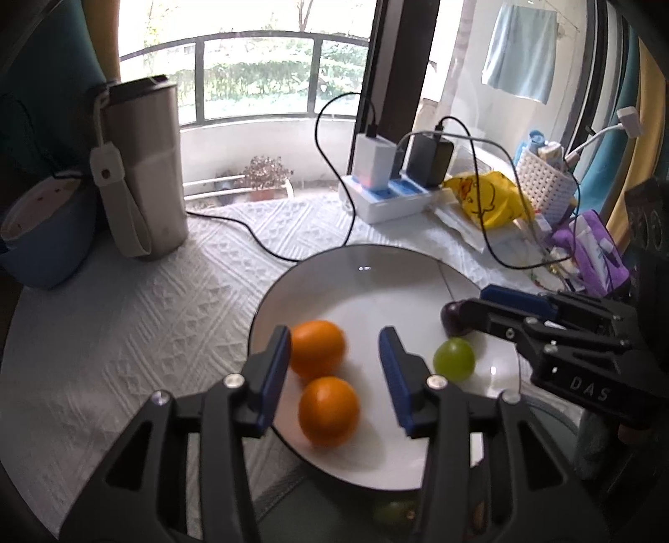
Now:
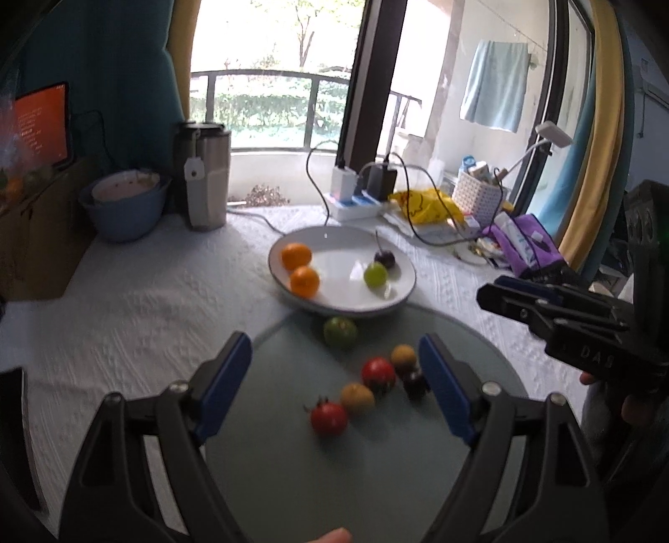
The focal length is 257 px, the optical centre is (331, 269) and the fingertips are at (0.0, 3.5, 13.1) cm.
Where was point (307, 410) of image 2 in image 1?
out of view
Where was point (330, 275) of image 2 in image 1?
[371, 347]
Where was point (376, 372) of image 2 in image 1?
out of view
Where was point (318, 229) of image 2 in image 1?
[345, 252]
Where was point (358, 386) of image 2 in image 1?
out of view
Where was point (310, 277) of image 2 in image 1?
[341, 412]
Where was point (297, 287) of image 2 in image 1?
[314, 434]
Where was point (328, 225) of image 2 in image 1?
[358, 239]
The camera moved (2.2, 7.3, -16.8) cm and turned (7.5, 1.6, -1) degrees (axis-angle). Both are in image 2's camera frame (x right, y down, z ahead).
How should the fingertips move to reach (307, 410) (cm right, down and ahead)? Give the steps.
Match in image 1: out of view, so can't triangulate
Depth: about 18.3 cm
Right of the camera: about -1.9 cm
Down from the camera: about 11.3 cm
From the fingertips = (right, down, depth) - fingertips = (-1.9, 11.3, 18.3) - (0.0, 3.5, 13.1) = (-1.9, 7.8, 5.2) cm
Would the fingertips close on that exact spot? no
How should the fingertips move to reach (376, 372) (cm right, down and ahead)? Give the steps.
Match in image 1: out of view, so can't triangulate
Depth: about 19.1 cm
Right of the camera: about 3.6 cm
Down from the camera: about 8.2 cm
From the fingertips = (right, down, depth) - fingertips = (3.6, 8.2, 19.1) - (0.0, 3.5, 13.1) = (3.6, 4.7, 6.0) cm
Would the fingertips close on that exact spot? no
